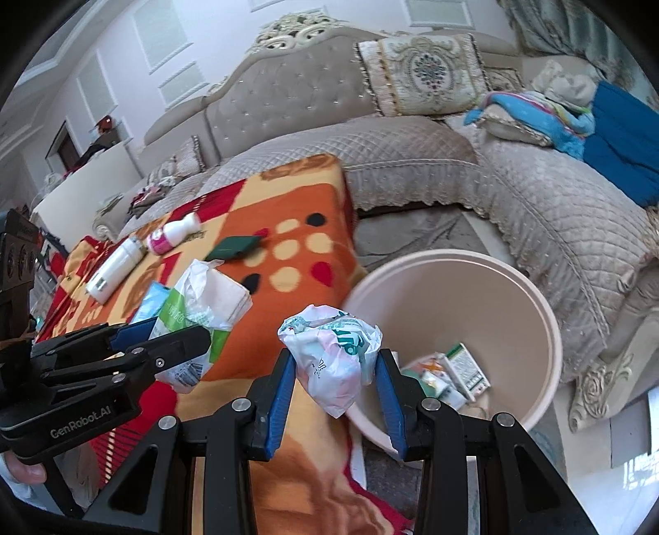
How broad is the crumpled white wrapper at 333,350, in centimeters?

Somewhere near 4.6 cm.

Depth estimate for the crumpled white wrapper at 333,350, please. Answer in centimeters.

The depth is 10.4 cm.

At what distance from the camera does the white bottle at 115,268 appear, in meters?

I'd say 0.391 m.

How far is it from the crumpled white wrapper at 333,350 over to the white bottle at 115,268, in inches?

Best guess: 21.5 in.

